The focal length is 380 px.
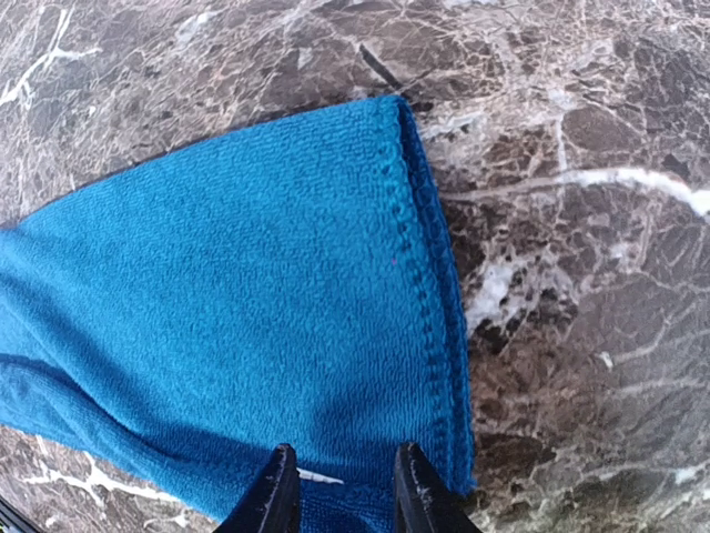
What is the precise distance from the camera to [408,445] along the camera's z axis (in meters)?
0.087

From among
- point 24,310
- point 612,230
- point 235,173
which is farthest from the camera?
point 24,310

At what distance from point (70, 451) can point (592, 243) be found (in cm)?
25.3

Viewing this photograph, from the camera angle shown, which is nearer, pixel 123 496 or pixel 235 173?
pixel 235 173

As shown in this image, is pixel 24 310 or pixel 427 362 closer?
pixel 427 362

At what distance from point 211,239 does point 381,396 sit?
6.4 centimetres

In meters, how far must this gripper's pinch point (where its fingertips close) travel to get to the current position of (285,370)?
0.030

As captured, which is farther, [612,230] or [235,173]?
[235,173]

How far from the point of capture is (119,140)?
0.384ft

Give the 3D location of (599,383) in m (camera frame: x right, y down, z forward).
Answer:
(0.067, 0.031, 0.082)

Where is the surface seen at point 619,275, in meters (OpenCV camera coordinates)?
(0.068, 0.002, 0.078)

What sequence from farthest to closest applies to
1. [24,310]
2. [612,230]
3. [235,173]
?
1. [24,310]
2. [235,173]
3. [612,230]

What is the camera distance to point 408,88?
87 mm

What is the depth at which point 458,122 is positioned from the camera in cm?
8.5

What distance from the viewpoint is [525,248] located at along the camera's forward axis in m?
0.084

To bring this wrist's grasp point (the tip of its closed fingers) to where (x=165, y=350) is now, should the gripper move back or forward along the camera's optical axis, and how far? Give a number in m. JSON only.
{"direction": "forward", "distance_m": 0.020}

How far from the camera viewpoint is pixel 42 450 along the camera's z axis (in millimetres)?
172

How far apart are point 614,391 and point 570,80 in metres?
0.081

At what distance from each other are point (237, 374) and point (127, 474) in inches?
4.09

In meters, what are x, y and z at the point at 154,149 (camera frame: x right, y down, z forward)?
(-0.063, -0.039, 0.112)

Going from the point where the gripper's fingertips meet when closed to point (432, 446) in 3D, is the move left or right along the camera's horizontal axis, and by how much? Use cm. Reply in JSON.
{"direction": "right", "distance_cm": 2.3}

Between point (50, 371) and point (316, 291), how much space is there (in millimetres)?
146

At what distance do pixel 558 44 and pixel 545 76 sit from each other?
0.41 inches

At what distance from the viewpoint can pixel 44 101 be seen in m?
0.131

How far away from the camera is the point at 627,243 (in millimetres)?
76

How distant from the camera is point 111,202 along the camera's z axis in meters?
0.113

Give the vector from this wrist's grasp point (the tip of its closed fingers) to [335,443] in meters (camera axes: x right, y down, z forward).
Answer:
(-0.003, -0.002, 0.007)
